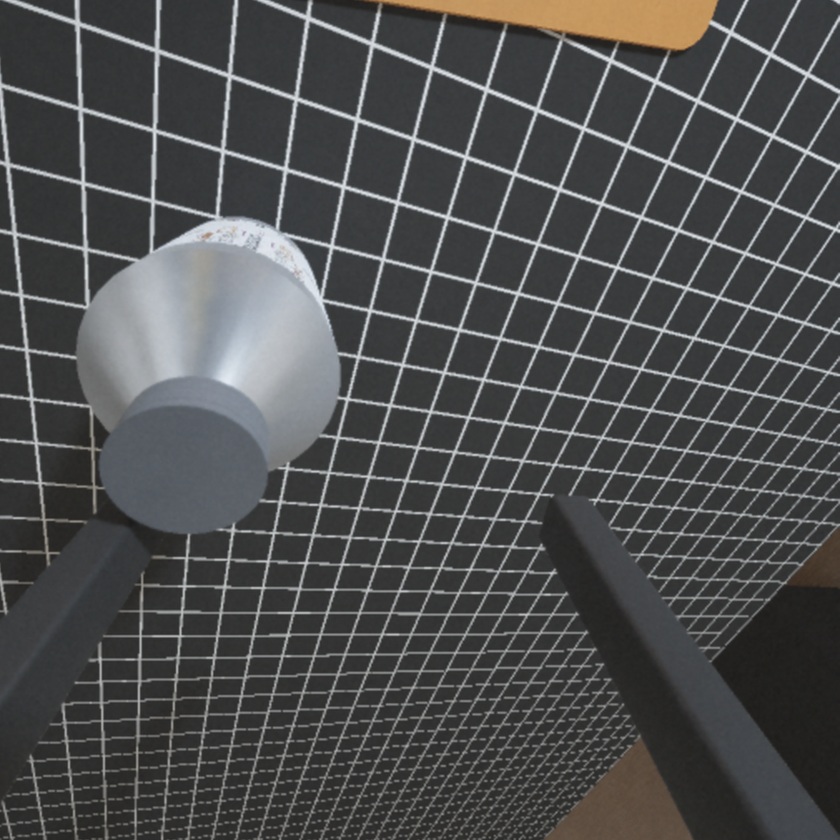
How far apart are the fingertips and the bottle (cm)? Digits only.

5.3

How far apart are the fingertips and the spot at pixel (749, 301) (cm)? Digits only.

30.0

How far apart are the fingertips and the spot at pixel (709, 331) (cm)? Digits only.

28.2

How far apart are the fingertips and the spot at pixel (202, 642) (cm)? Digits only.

28.8

